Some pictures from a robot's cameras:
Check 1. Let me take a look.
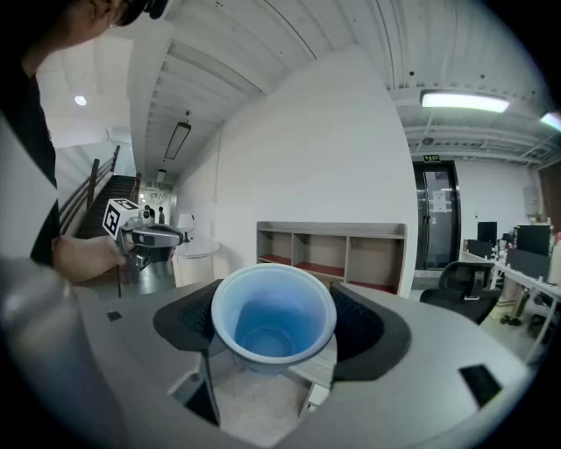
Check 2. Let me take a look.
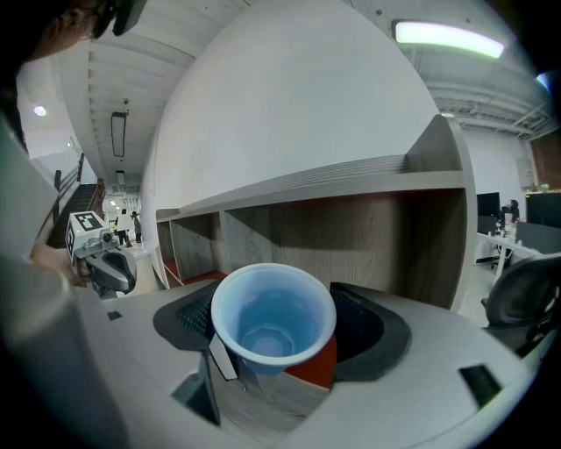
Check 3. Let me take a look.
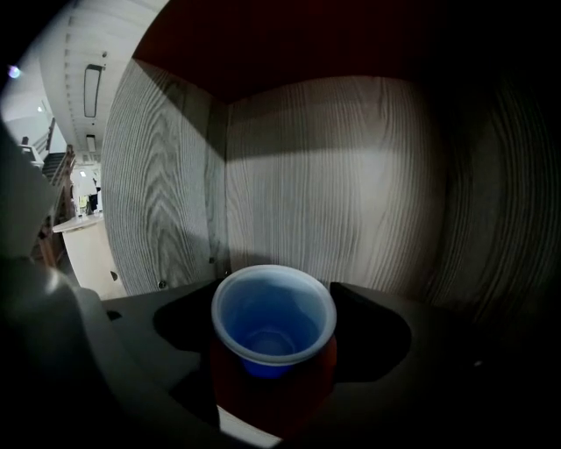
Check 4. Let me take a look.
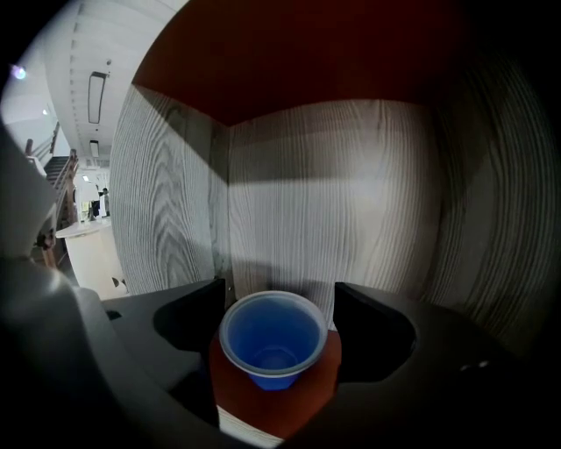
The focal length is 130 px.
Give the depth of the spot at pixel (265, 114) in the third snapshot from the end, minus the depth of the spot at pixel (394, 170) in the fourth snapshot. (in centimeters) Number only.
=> 18.5
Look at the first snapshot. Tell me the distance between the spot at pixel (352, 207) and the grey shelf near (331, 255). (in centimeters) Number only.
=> 31.1
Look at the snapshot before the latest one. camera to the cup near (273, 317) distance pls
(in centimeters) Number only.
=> 11.0
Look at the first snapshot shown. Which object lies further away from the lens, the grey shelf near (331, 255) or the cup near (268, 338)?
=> grey shelf
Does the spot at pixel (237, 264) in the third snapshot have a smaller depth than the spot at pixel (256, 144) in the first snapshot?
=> yes
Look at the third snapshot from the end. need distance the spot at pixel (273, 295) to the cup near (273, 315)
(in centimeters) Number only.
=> 2.1
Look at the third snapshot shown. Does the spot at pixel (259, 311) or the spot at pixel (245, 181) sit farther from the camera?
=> spot at pixel (245, 181)
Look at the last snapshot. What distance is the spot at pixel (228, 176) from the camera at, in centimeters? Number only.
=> 17.1
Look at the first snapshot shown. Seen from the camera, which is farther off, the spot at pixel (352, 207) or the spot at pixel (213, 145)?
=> spot at pixel (213, 145)
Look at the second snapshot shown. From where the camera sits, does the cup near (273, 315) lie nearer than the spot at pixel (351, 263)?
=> yes
